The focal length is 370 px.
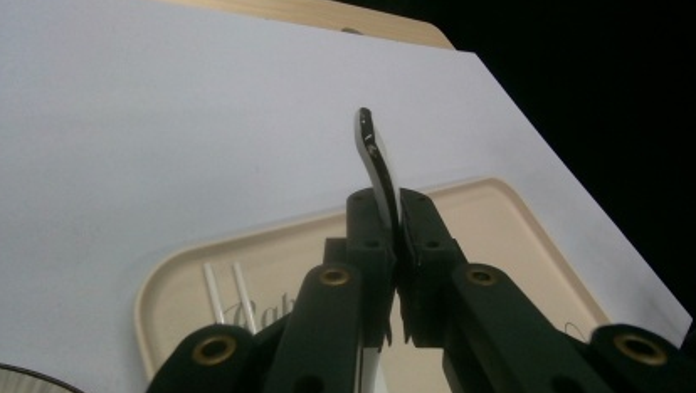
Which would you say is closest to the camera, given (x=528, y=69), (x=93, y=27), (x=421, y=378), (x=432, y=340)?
(x=432, y=340)

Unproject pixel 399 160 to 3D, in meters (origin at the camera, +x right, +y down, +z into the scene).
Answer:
(0.051, -0.036, 0.359)

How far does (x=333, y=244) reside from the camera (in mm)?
88

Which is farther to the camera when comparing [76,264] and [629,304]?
[629,304]

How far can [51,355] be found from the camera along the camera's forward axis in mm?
159

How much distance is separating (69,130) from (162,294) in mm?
118

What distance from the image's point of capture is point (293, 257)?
0.781ft

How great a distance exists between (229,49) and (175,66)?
59 mm

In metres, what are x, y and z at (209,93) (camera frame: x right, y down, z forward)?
(-0.109, -0.082, 0.288)

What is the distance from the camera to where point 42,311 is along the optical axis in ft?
0.544

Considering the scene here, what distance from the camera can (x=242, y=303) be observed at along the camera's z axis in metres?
0.207

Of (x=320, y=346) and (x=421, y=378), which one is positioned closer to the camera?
(x=320, y=346)

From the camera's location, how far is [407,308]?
0.276 ft

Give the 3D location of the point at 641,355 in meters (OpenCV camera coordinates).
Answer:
(0.045, 0.024, 0.055)

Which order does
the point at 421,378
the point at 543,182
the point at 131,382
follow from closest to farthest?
the point at 131,382
the point at 421,378
the point at 543,182

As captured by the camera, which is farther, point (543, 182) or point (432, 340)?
point (543, 182)

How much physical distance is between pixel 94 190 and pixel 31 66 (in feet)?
0.324

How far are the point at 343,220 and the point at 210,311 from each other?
0.114m

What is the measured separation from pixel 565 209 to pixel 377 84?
0.297 meters

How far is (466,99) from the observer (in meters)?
0.512

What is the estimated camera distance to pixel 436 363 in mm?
247

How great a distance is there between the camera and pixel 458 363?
71mm

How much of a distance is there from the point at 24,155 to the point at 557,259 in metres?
0.445
